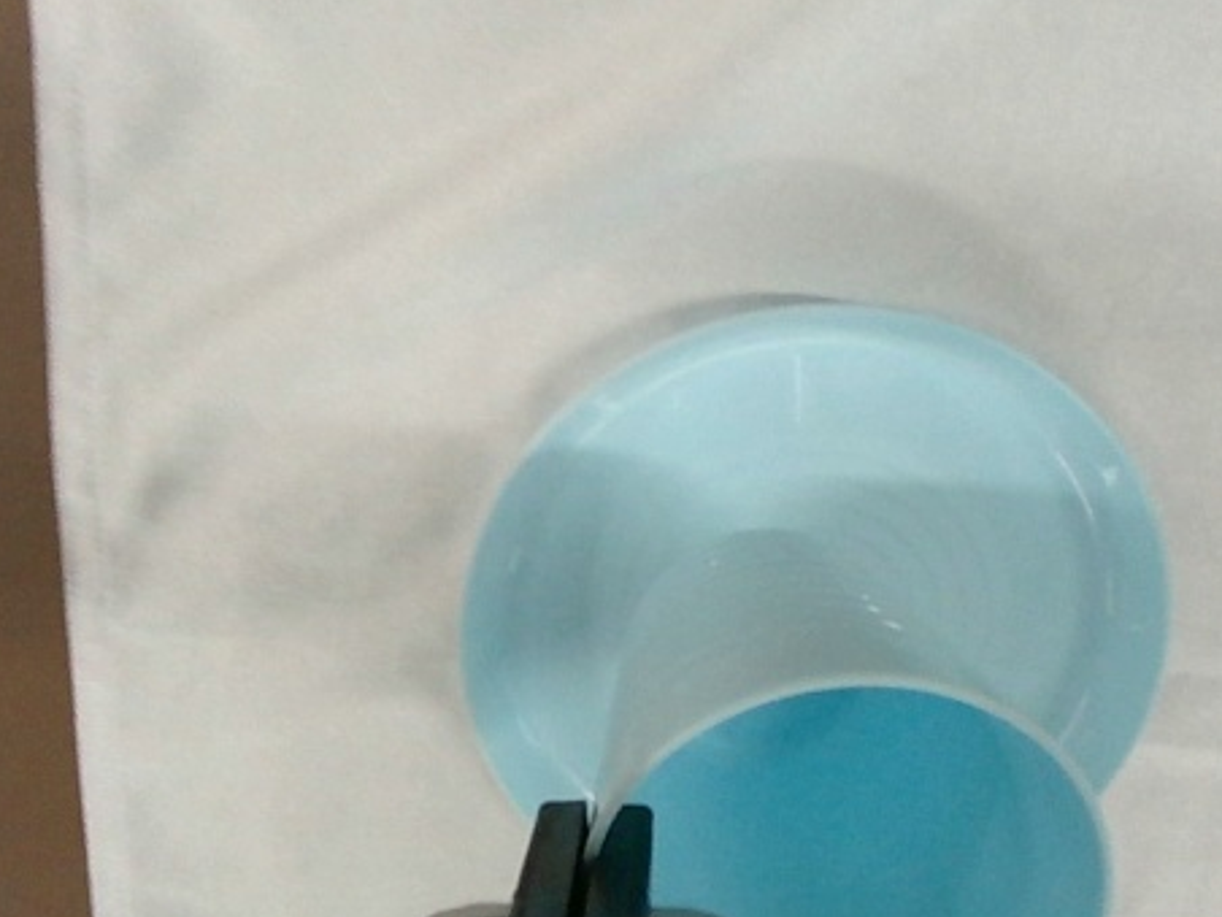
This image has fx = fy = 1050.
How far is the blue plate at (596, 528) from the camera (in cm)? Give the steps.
Real size ≈ 19.5 cm
Edge pixels: (480, 539), (1141, 726)
Size in the image = sqrt((1141 - 480)^2 + (726 - 539)^2) = 687 px
Distance from the camera = focal length * real size / size in the image = 1050 * 19.5 / 687 = 29.8 cm
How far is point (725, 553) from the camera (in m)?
0.28
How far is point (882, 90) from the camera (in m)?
0.25
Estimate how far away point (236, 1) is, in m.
0.24
